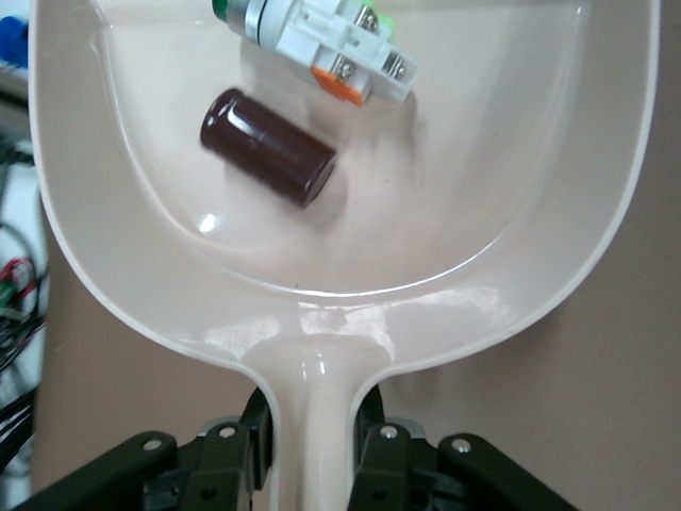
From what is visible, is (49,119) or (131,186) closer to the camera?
(49,119)

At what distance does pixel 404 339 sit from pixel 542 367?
0.150 meters

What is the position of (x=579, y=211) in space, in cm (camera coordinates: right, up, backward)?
(9.9, 2.1, -17.3)

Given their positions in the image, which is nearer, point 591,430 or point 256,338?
point 256,338

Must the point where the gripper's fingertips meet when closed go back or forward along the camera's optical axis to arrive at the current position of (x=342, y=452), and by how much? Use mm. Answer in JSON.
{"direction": "back", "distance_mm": 28}

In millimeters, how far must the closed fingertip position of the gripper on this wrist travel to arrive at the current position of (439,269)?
88

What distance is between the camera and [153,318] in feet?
0.527

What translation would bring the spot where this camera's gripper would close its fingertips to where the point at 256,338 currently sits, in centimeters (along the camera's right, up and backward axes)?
(-2.6, 3.0, -0.7)

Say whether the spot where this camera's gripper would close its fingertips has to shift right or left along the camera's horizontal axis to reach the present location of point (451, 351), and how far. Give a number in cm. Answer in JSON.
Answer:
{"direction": "right", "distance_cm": 5.1}

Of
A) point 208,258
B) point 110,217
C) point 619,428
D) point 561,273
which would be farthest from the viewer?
point 619,428

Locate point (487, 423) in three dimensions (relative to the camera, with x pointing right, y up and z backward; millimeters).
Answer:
(97, -110, -276)

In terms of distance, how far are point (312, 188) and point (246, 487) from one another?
132 mm

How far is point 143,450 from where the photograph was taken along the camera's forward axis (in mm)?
107

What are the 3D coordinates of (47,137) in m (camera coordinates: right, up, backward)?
(-0.125, 0.052, -0.173)

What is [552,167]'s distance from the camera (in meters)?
0.188

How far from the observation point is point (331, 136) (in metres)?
0.207

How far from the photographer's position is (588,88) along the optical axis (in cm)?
18.0

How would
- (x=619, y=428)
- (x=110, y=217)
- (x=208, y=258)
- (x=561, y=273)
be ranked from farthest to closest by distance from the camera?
(x=619, y=428), (x=208, y=258), (x=110, y=217), (x=561, y=273)

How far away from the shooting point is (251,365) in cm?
15.4

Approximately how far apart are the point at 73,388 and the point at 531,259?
38.7 centimetres

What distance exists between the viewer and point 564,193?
18.1 cm

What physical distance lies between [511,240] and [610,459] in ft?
0.581

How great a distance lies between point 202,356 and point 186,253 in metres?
0.068

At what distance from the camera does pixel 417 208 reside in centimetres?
20.5

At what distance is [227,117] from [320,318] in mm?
105

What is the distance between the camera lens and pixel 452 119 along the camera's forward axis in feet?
0.658

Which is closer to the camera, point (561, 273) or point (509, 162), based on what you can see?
point (561, 273)
